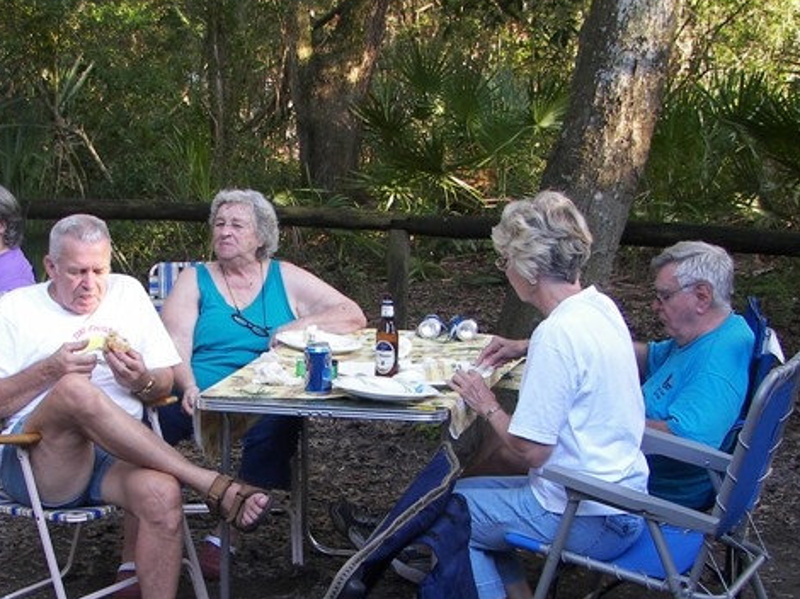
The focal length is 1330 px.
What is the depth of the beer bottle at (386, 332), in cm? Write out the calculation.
Endpoints: (387, 297), (386, 376)
Actual span ≈ 23.5 cm
Apparent span = √((387 − 386)² + (376 − 297)²) = 79 px
Depth = focal length × actual span ÷ apparent span = 1330 × 23.5 ÷ 79 = 395.6 cm
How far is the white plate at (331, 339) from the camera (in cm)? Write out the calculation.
Endpoints: (275, 336), (361, 346)
Actual span ≈ 29.4 cm
Apparent span = √((361 − 275)² + (346 − 336)²) = 87 px
Depth = focal length × actual span ÷ apparent span = 1330 × 29.4 ÷ 87 = 449.4 cm
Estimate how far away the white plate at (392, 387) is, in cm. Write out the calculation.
Endpoints: (335, 382), (437, 394)
Actual span ≈ 28.5 cm
Apparent span = √((437 − 335)² + (394 − 382)²) = 103 px
Depth = focal length × actual span ÷ apparent span = 1330 × 28.5 ÷ 103 = 368.0 cm
